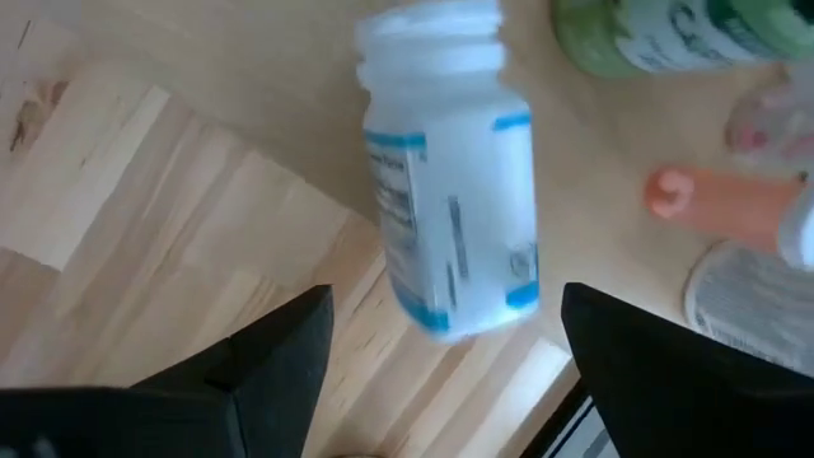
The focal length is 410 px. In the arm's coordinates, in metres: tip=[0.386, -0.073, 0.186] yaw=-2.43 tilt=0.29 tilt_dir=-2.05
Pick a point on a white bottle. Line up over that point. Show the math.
White bottle: pixel (448, 180)
Spot straight below the gripper: (454, 298)
Offset right in the image ~ -0.007 m
Offset up in the image ~ 0.034 m
Image right, in the arm's axes = (cos(yaw), sin(yaw)) = (cos(-2.43), sin(-2.43)) = (-0.757, -0.653)
Image up, in the arm's axes = (-sin(yaw), cos(yaw)) = (0.653, -0.757)
Move = offset right * image right + offset up * image up = -0.007 * (-0.757, -0.653) + 0.034 * (0.653, -0.757) = (0.028, -0.021) m
Goal = tip + move = (0.386, -0.073) + (0.028, -0.021) = (0.414, -0.094) m
Length of the move = sqrt(0.028**2 + (-0.021)**2) = 0.035 m
Lined up already (within 0.02 m)? 0.035 >= 0.02, so no
